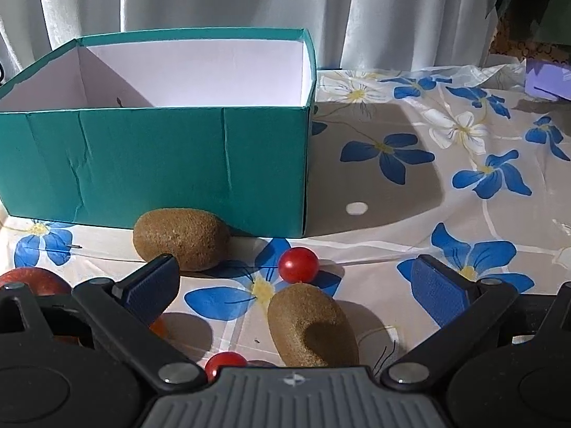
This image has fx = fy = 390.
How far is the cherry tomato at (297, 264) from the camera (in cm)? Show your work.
Actual span ≈ 2.7 cm
Edge pixels: (278, 264), (318, 264)
Span in the image = 318 - 278 = 40 px
Distance from the camera = focal length × actual span / span in the image = 390 × 2.7 / 40 = 26.3 cm
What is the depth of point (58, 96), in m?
0.390
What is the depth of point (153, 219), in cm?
26.1
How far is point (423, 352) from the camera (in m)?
0.062
